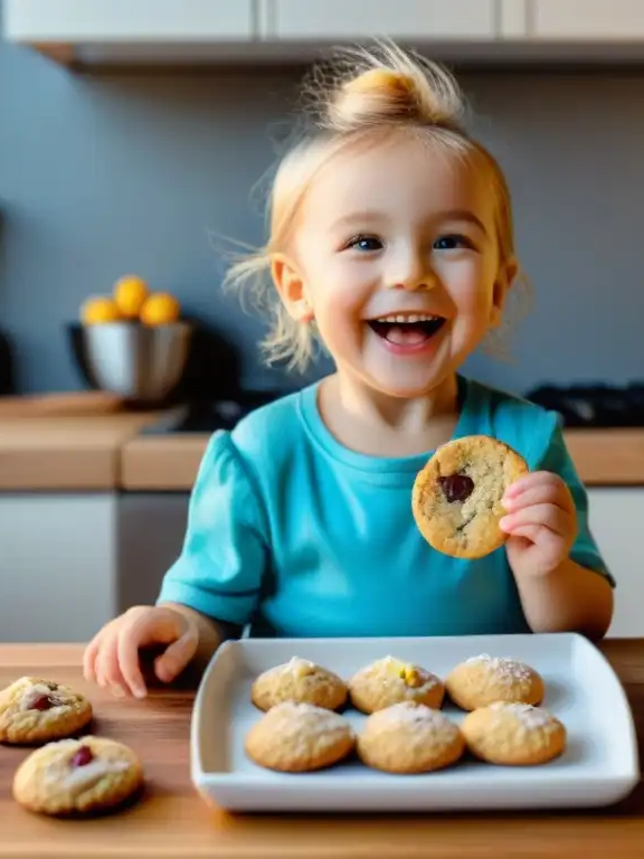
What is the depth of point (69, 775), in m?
0.626
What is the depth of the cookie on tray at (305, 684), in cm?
76.8
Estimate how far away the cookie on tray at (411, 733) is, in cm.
66.8
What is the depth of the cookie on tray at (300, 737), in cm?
67.4
